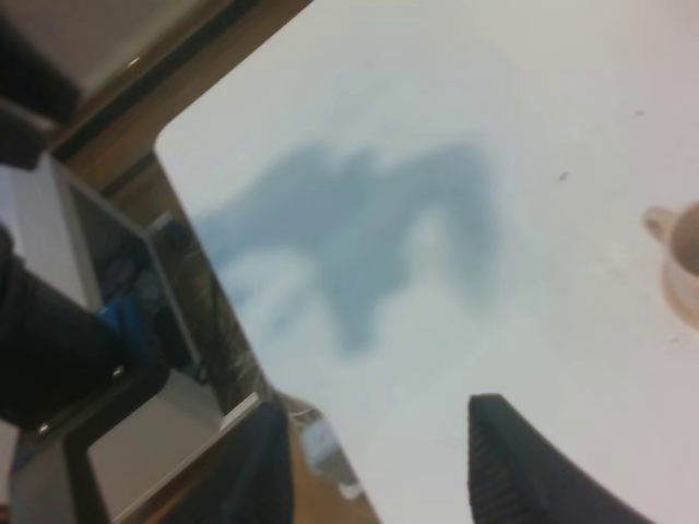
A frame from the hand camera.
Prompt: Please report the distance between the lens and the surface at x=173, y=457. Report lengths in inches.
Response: Close to 55.3 inches.

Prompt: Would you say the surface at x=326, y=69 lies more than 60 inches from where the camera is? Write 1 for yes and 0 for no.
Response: 0

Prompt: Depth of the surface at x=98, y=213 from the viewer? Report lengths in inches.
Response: It's 66.6 inches away.

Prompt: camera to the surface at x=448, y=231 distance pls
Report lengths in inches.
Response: Roughly 19.2 inches from the viewpoint.

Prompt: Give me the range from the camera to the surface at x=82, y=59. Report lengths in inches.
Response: About 88.2 inches.

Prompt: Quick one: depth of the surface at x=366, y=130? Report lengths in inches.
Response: The depth is 23.7 inches.

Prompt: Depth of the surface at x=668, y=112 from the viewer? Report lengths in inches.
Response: Estimated at 17.9 inches.

